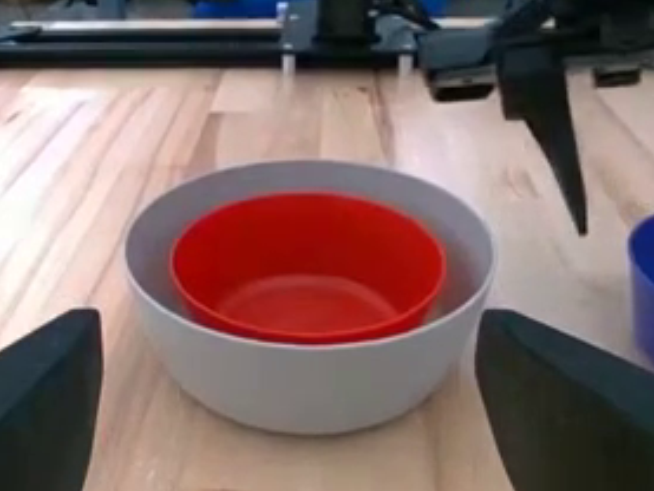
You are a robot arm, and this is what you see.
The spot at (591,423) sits 8.5 centimetres from the camera.
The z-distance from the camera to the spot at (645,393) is 8.3 centimetres.
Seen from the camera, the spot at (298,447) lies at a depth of 30.4 centimetres.
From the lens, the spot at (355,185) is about 37.7 centimetres away.
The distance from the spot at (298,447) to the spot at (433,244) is 10.2 centimetres.
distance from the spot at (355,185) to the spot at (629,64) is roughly 13.6 centimetres
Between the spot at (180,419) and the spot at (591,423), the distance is 25.0 centimetres.
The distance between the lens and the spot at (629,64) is 36.8 centimetres.
